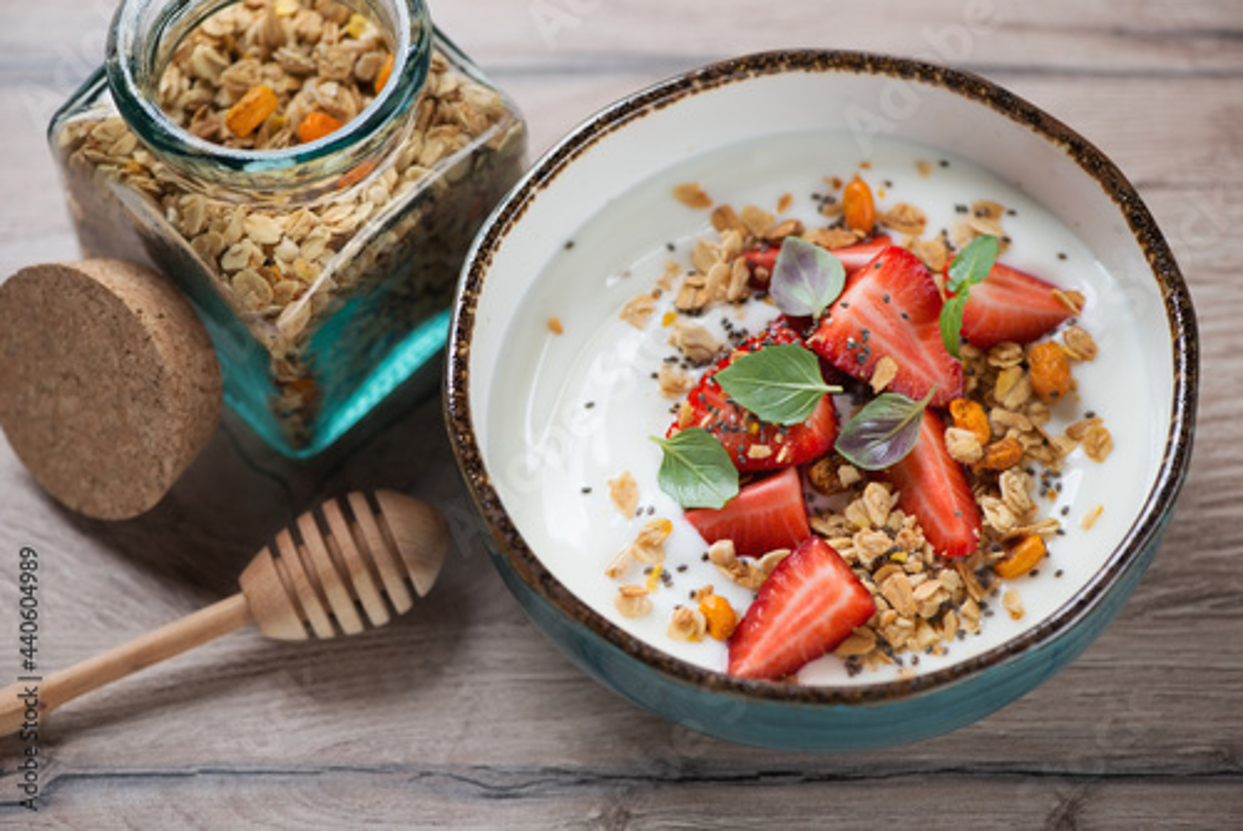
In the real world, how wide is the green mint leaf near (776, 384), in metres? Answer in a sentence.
The breadth of the green mint leaf near (776, 384) is about 0.016 m.
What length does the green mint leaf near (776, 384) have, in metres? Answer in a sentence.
End to end, the green mint leaf near (776, 384) spans about 0.026 m.
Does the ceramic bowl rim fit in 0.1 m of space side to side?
no
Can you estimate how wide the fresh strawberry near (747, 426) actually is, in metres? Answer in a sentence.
Measured across, the fresh strawberry near (747, 426) comes to 0.032 m.
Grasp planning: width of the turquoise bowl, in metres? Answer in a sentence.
Edge to edge, the turquoise bowl spans 0.161 m.
